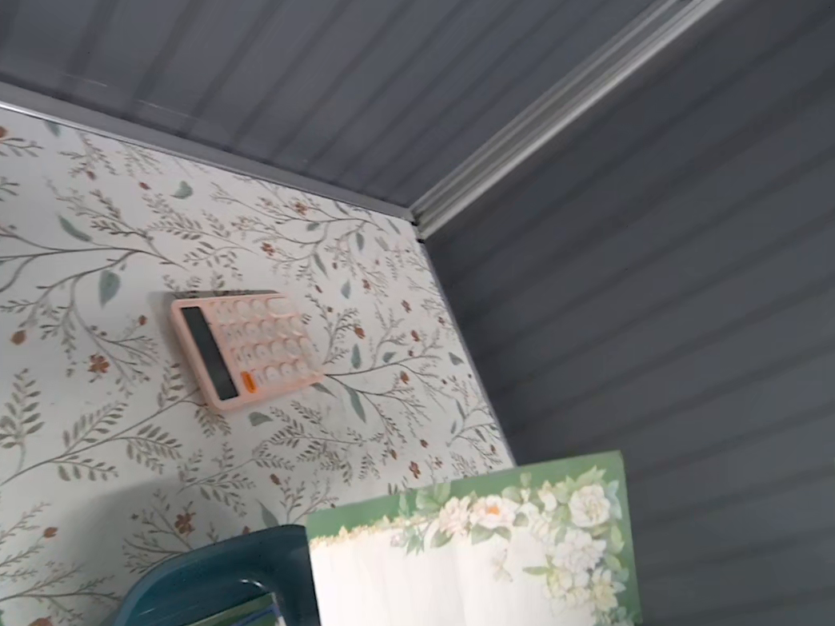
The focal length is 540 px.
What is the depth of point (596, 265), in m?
0.71
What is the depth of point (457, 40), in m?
0.56
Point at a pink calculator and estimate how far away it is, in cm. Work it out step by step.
Location: (246, 342)
Endpoints: (230, 295), (265, 399)
Size in the image = √((265 − 230)² + (399 − 295)²) = 110 px
Physical size ≈ 8.7 cm
Distance from the camera = focal length × physical size ÷ size in the image = 540 × 8.7 ÷ 110 = 42.7 cm
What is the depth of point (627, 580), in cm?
20.9
